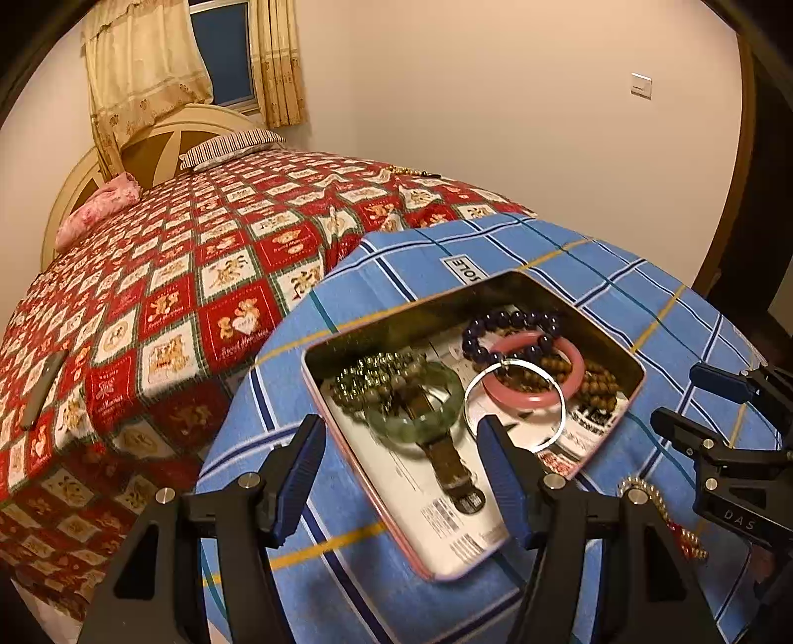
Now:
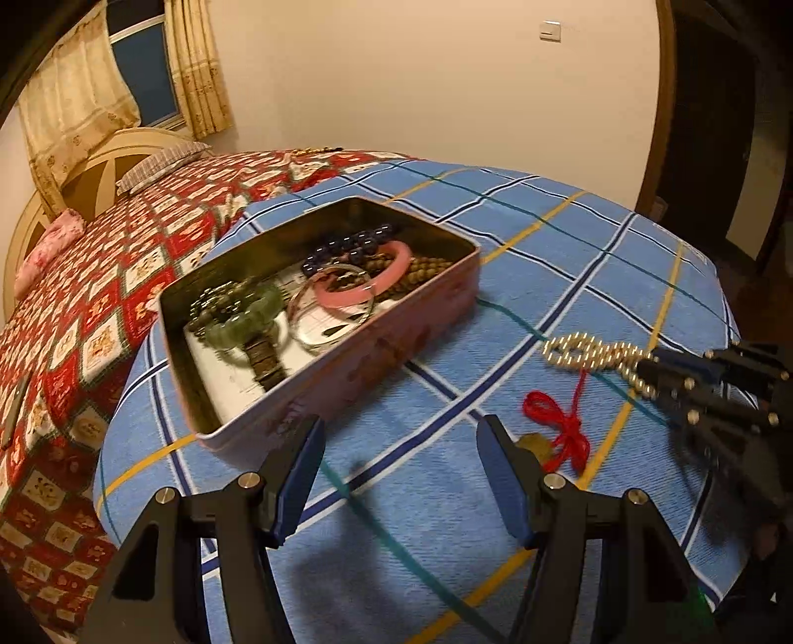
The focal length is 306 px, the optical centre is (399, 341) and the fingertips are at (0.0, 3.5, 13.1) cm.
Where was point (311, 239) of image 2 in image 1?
[463, 306]
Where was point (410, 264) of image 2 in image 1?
[584, 373]
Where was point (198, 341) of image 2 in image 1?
[343, 412]
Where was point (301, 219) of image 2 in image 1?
[465, 289]
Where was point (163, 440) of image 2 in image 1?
[310, 535]
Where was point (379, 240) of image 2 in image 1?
[552, 336]
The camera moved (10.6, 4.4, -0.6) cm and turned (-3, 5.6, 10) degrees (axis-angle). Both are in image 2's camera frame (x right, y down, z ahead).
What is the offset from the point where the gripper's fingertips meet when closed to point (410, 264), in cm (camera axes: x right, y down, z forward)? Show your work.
In image 1: (584, 373)
Lens distortion: too large to triangulate
Depth by eye ≈ 20.6 cm
Right of the camera = (x - centre x) · depth / focal length = (410 - 399) · 20.6 / 306 = 0.7 cm
Down from the camera = (y - centre y) · depth / focal length = (264 - 341) · 20.6 / 306 = -5.2 cm
From the fingertips = (right, down, depth) - fingertips = (0.7, -5.2, 20.6) - (0.0, 3.5, 13.1) = (0.7, -8.7, 7.5) cm
Between the fingers? no
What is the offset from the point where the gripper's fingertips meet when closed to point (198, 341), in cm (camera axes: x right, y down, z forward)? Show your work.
In image 1: (343, 412)
Lens distortion: too large to triangulate
Depth by eye ≈ 19.6 cm
Right of the camera ≈ -15.4 cm
Down from the camera ≈ 0.0 cm
From the fingertips = (right, down, depth) - fingertips = (-15.4, 0.0, 19.6) - (0.0, 3.5, 13.1) = (-15.4, -3.5, 6.5) cm
Between the fingers? no
